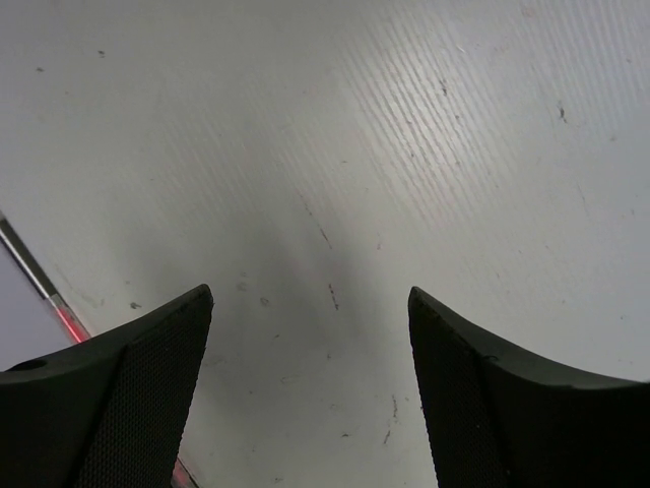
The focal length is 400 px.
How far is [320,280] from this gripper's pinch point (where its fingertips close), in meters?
0.077

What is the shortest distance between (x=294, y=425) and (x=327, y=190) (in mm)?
147

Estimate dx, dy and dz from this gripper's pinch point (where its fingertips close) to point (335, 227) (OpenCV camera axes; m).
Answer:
(0.012, -0.029, 0.069)

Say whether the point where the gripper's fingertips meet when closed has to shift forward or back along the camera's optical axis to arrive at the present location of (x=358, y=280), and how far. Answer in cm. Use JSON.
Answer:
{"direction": "forward", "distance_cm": 7.6}

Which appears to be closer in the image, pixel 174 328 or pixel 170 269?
pixel 174 328

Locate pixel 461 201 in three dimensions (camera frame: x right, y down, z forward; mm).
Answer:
(73, -26, 213)

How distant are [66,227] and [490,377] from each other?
23.7 centimetres

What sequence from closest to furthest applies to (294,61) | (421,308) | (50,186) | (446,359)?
(446,359)
(421,308)
(294,61)
(50,186)

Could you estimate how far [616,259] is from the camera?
216mm

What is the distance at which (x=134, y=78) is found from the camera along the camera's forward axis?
0.206 metres

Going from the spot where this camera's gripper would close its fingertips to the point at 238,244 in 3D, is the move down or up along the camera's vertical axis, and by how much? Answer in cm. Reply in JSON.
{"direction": "up", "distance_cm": 2.0}

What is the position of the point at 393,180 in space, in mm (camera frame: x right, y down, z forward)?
(36, -37, 212)

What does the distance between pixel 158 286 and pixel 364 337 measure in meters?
0.123

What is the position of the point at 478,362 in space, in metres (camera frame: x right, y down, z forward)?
(0.032, 0.023, 0.082)

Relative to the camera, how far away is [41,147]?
216mm

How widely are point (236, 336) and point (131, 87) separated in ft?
0.484

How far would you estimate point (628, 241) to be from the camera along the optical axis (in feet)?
0.700

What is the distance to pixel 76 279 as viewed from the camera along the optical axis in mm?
232

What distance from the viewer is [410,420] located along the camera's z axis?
24.4cm

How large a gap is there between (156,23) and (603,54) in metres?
0.223

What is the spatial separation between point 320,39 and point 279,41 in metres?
0.020

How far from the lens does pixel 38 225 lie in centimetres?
22.6

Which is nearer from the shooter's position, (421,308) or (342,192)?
(421,308)

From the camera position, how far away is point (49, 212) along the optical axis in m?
0.224

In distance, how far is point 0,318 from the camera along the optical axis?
0.239 m

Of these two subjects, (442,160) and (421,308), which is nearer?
(421,308)

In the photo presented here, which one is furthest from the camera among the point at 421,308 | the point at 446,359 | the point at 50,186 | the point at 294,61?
the point at 50,186
